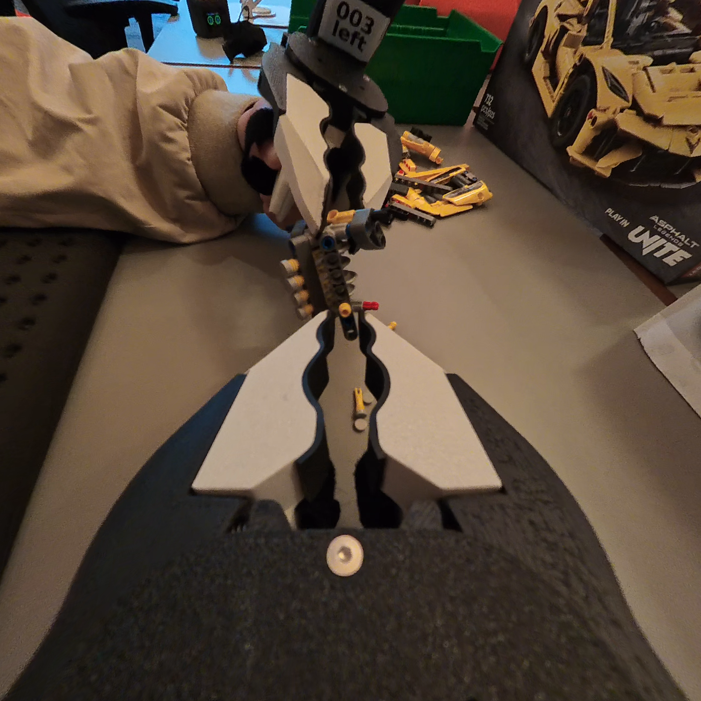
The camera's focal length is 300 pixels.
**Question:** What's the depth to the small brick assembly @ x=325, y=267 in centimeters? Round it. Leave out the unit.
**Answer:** 14

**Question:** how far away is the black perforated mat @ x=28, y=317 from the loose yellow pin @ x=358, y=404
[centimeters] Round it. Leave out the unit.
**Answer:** 23

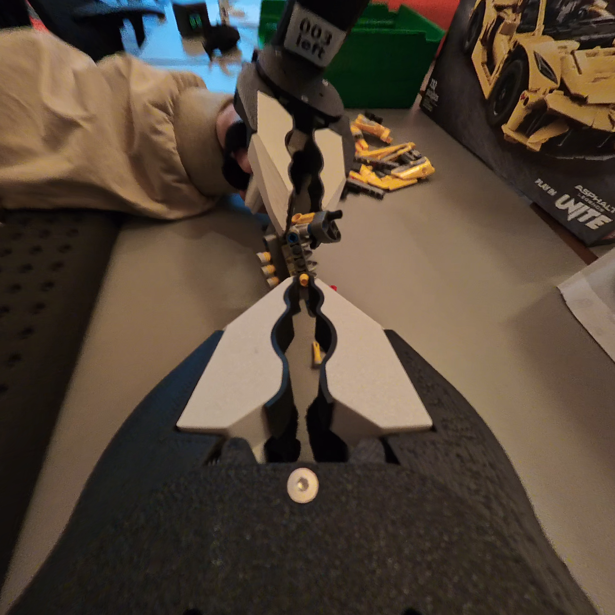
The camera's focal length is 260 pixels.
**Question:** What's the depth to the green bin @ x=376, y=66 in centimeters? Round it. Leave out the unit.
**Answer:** 43

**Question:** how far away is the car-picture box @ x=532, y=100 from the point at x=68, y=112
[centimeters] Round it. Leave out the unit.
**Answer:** 51

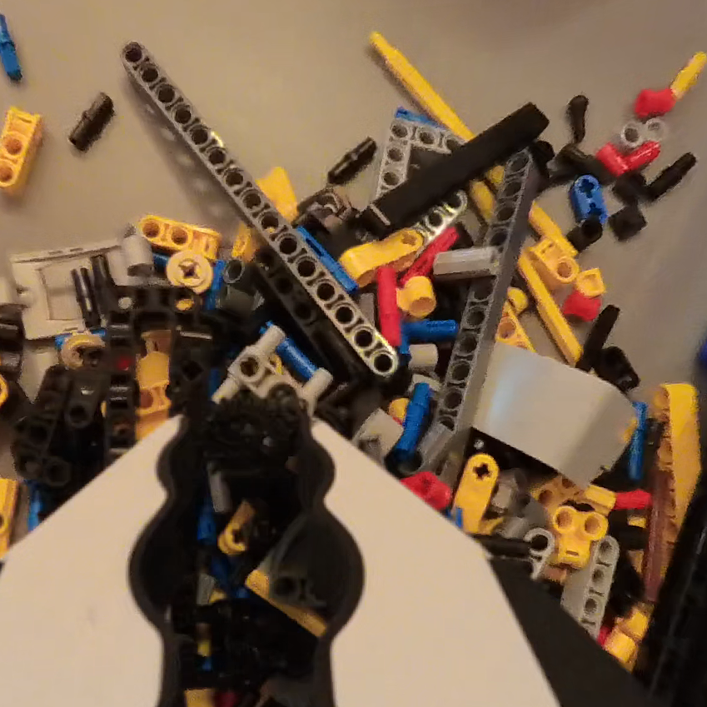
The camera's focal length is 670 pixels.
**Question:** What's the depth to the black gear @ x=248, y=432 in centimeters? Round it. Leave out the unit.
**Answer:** 15

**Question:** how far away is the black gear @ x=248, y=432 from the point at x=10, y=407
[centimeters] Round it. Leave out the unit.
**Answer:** 8

